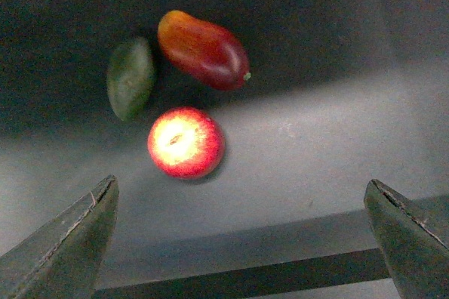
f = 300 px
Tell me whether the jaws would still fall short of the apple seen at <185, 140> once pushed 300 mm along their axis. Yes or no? No
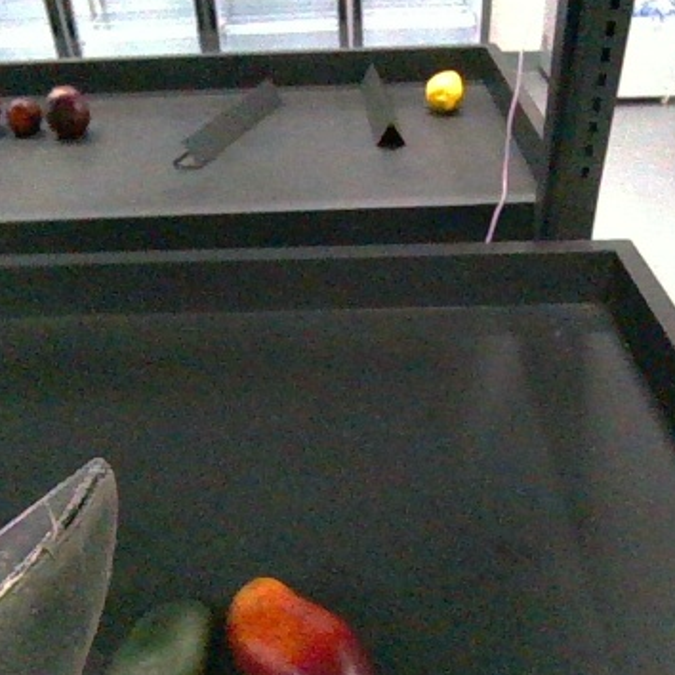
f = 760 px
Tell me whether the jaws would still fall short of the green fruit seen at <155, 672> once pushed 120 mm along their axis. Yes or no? Yes
